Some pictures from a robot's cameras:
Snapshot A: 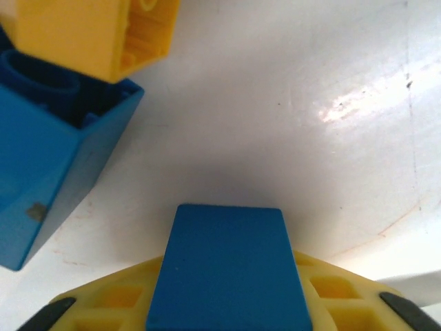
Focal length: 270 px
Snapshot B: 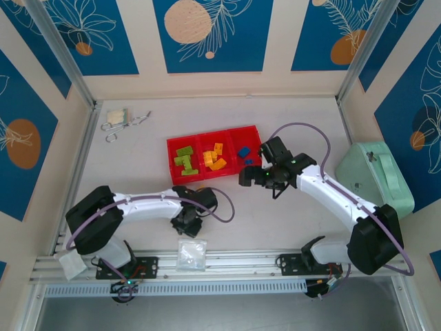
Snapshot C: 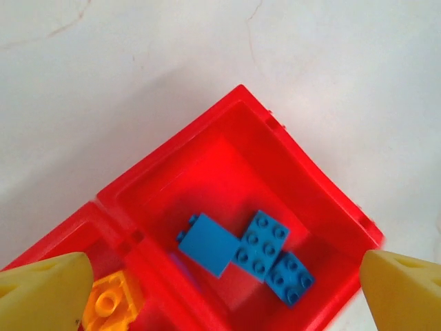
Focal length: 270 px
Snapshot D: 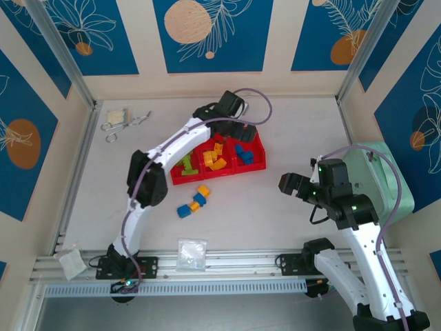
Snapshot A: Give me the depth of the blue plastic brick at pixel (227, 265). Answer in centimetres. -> 6.1 cm
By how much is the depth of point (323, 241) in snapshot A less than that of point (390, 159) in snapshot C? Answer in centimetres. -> 18.9 cm
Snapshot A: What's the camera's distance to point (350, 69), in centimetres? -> 6.3 cm
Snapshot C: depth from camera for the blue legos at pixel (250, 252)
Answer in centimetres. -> 21.8 cm
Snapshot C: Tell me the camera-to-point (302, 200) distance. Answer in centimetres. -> 21.6 cm
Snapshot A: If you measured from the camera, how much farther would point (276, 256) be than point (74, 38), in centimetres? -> 3.0 cm
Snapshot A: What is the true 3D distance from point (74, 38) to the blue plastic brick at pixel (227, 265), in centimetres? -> 5.1 cm
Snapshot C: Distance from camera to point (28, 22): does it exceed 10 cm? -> yes
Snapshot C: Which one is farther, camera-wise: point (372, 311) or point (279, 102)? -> point (279, 102)
